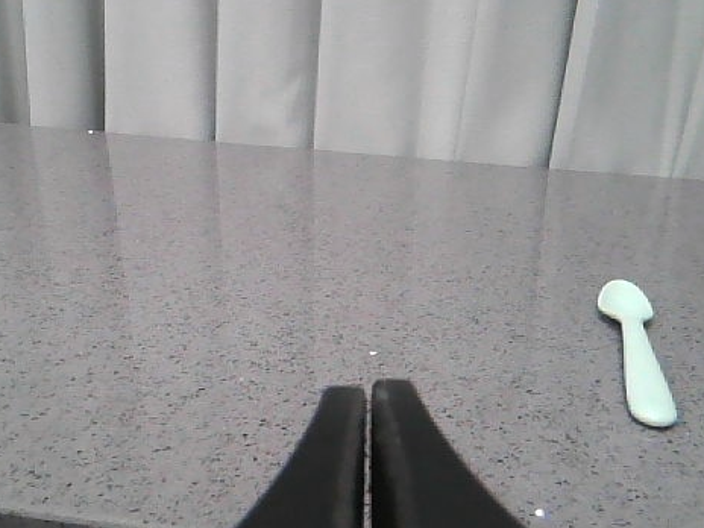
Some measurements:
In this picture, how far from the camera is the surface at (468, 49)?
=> Around 82 cm
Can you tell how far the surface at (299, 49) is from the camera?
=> Around 85 cm
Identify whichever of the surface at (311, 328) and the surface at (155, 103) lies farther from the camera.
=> The surface at (155, 103)
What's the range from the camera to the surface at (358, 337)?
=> Around 44 cm
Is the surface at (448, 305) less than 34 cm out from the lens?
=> Nope
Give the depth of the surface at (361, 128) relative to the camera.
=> Around 87 cm
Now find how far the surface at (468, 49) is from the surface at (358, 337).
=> Around 49 cm
